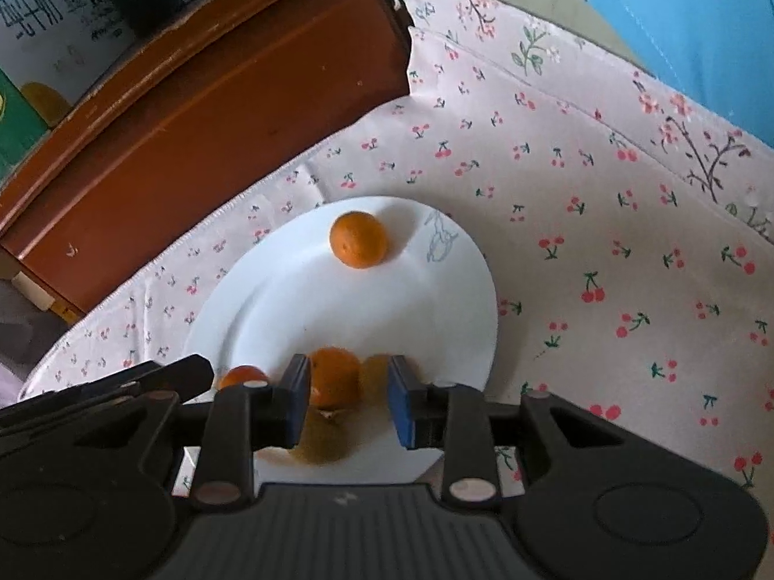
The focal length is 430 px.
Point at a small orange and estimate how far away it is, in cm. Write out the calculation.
Location: (358, 238)
Edge pixels: (329, 240), (388, 240)
Size in pixels = 388 − 329 = 59 px
Real size ≈ 3.5 cm
Distance = focal length × real size / size in pixels = 430 × 3.5 / 59 = 25.5 cm
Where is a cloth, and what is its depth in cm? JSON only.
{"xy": [658, 307], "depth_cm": 16.5}
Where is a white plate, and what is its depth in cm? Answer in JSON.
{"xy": [287, 299], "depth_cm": 28.4}
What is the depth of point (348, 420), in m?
0.205
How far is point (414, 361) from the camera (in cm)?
21.3
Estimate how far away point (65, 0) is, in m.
0.346
